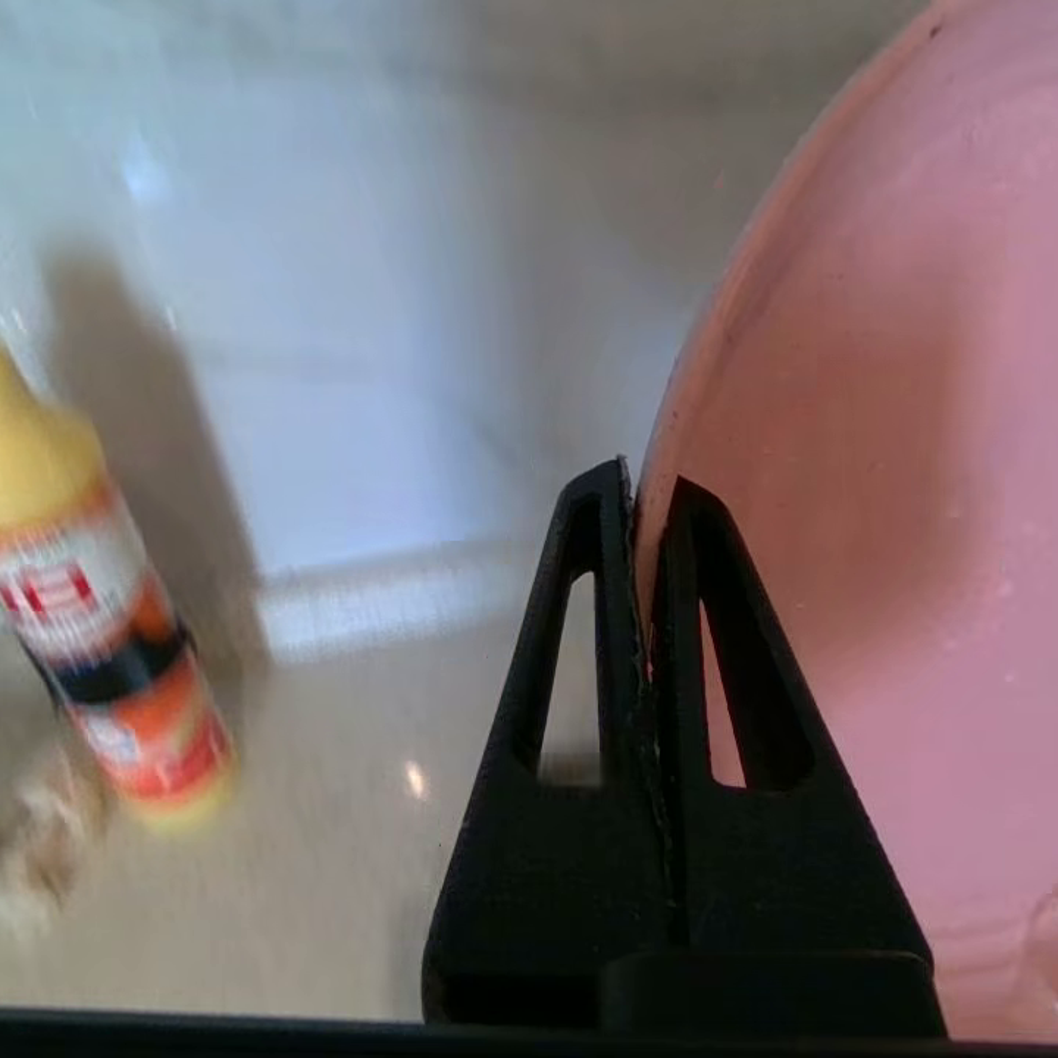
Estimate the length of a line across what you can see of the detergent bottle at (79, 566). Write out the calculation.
True size ≈ 5.2 cm
Opposite edges: (6, 612), (138, 530)
Size in the image = √((138 − 6)² + (612 − 530)²) = 155 px
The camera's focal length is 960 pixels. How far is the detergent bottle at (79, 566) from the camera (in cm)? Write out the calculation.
Depth = focal length × true size ÷ size in the image = 960 × 5.2 ÷ 155 = 32.2 cm
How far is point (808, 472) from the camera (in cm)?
15.9
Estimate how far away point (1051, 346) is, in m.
0.168
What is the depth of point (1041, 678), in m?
0.189
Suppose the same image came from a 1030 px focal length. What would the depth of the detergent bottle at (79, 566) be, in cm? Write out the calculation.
Depth = focal length × true size ÷ size in the image = 1030 × 5.2 ÷ 155 = 34.6 cm
